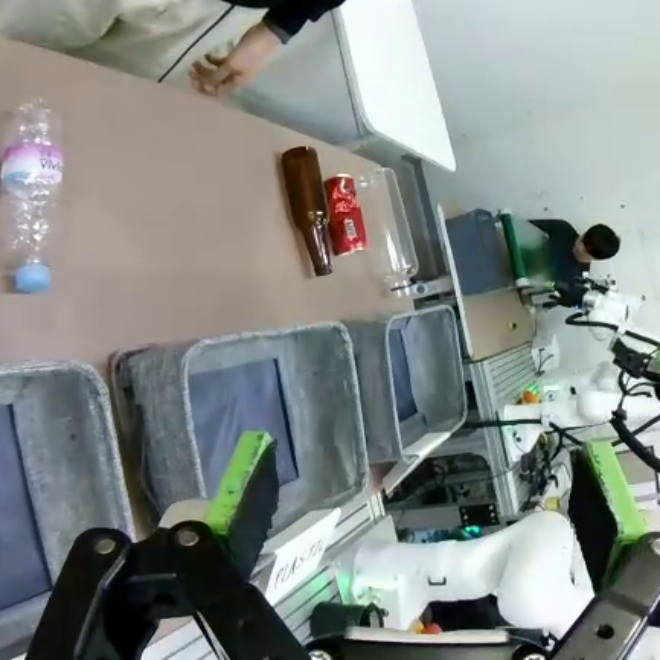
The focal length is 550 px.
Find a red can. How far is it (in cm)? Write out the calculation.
Pixel: (342, 214)
Edges: (336, 175), (351, 251)
Size in the image = √((351 - 336)² + (251 - 175)²) = 77 px
Actual size ≈ 12.8 cm
Distance from the camera = focal length · actual size / size in the image = 550 · 12.8 / 77 = 91.4 cm
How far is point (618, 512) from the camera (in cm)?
10.9
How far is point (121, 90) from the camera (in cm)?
54.7
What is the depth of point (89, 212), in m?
0.493
